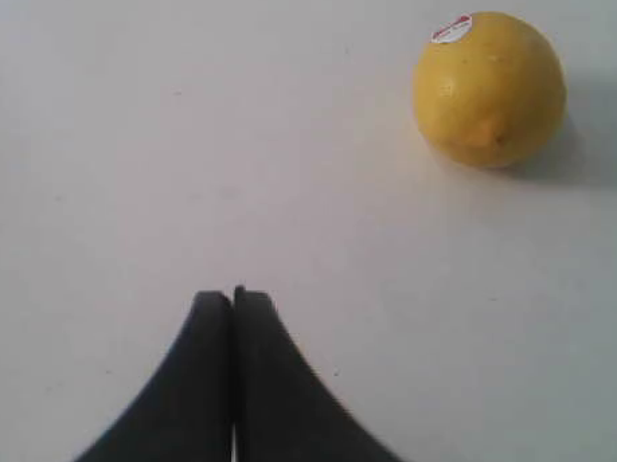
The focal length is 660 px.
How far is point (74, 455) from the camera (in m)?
0.21
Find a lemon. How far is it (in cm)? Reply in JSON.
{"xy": [488, 85], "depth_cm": 23.5}
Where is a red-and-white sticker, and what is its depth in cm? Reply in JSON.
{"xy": [446, 35], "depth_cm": 25.5}
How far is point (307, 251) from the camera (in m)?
0.25
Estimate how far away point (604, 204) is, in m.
0.25
